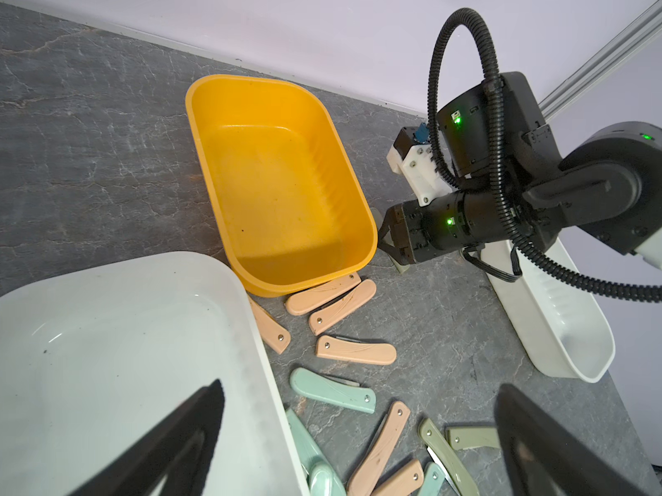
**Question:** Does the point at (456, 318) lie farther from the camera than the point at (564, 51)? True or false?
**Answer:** false

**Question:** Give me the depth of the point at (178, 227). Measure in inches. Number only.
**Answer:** 12.1

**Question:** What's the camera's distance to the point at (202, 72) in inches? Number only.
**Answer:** 15.6

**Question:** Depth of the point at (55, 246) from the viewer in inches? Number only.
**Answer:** 10.3

